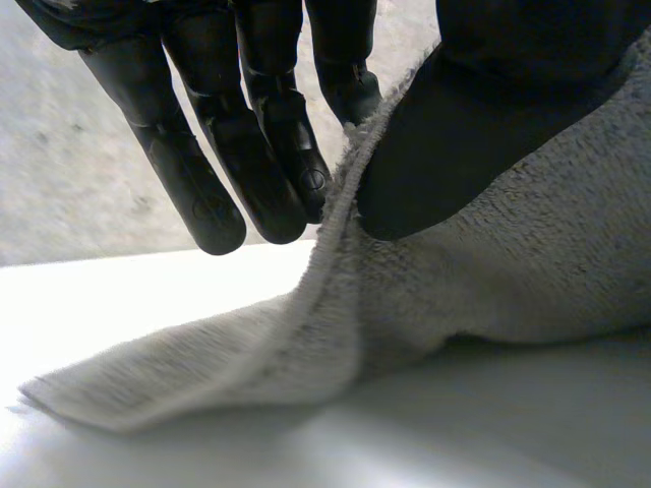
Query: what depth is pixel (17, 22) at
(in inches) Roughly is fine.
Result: 17in
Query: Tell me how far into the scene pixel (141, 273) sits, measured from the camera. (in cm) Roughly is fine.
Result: 43cm
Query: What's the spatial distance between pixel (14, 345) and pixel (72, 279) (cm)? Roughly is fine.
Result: 19cm
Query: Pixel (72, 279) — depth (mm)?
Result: 389mm
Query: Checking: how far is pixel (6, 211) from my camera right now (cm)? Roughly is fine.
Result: 45cm
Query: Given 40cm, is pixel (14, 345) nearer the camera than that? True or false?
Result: true
